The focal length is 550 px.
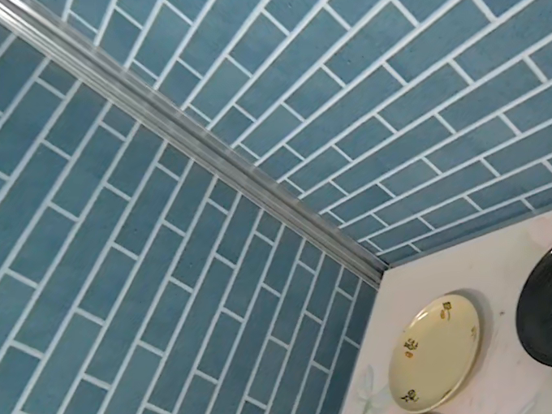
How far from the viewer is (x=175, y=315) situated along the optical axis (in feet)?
2.50

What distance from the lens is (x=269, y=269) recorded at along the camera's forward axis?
2.786 feet

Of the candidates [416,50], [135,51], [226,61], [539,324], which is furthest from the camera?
[135,51]

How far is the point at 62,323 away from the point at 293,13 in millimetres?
430

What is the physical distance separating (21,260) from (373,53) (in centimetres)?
46.3

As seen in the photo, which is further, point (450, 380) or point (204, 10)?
point (204, 10)

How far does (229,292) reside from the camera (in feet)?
2.65

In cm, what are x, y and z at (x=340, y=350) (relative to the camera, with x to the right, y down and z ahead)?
(10.8, 22.1, 86.5)

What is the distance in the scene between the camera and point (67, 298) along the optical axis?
0.71 meters

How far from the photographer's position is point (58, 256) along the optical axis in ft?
2.35

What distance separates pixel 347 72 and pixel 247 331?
371 mm

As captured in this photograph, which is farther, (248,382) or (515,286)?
(248,382)

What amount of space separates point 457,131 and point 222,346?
0.42 m

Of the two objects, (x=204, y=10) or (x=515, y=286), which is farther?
(x=204, y=10)

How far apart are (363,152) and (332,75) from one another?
11.5 centimetres

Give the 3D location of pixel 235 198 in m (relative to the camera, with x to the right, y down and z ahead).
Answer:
(-0.053, -0.005, 0.861)

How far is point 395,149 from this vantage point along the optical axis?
27.71 inches

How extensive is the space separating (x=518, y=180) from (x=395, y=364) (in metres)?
0.27

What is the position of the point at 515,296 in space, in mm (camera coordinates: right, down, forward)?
(279, 97, 592)

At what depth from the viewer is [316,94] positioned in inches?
27.19

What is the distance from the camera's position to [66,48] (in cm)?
78.7

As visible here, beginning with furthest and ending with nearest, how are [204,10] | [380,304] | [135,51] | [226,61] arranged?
[380,304] → [135,51] → [226,61] → [204,10]

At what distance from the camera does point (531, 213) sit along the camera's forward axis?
2.150ft
